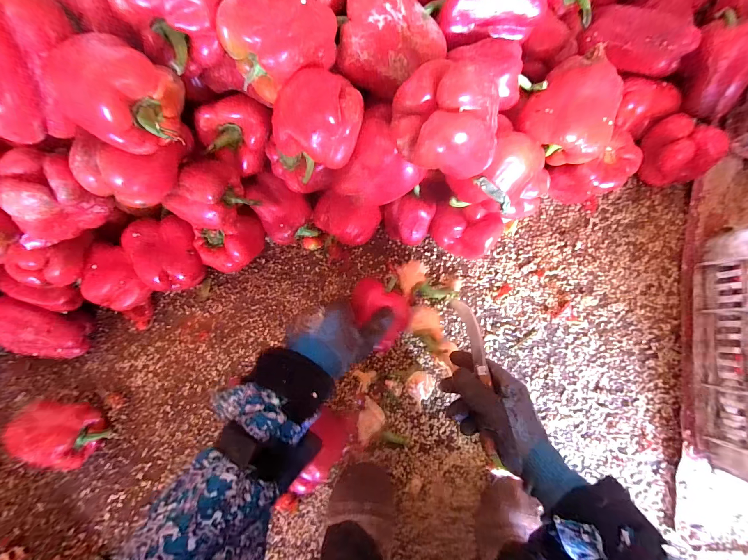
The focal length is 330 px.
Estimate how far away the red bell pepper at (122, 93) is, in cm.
29.8
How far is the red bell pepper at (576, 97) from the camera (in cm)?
39.5
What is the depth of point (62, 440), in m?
0.444
